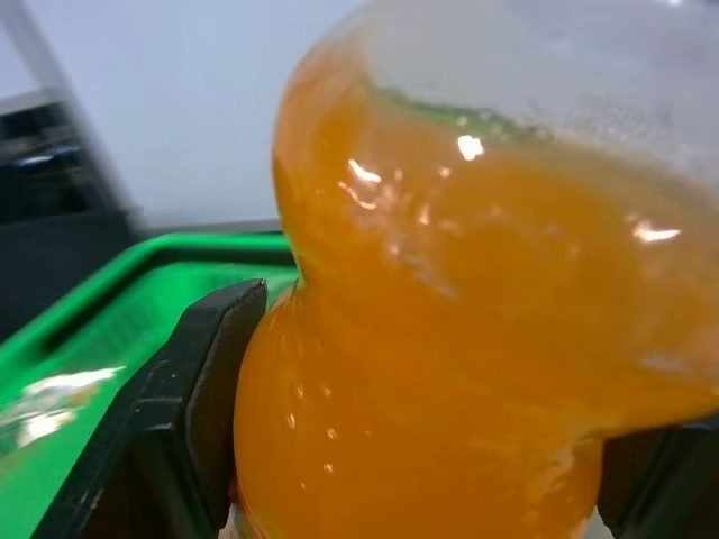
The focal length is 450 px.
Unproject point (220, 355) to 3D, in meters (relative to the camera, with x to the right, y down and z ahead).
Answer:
(-0.021, 0.013, 0.067)

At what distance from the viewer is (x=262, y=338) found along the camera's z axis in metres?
0.070

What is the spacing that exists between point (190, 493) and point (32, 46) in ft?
3.352

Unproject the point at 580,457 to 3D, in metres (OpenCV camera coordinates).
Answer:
(0.034, 0.029, 0.067)

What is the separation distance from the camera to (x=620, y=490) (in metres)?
0.066

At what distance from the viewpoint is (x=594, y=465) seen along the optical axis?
0.224ft

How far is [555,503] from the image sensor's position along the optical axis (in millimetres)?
67

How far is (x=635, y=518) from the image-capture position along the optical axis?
0.213 feet

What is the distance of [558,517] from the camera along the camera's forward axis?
0.068 meters

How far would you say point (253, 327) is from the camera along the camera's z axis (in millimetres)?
77

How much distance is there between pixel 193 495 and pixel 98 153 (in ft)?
3.277

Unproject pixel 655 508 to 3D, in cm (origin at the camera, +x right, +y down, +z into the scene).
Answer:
(4.3, 3.4, 6.3)

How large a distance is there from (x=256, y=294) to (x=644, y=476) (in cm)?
6.8

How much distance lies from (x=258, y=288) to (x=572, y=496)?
0.063m

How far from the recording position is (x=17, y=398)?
1.153ft

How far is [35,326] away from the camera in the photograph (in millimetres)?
386
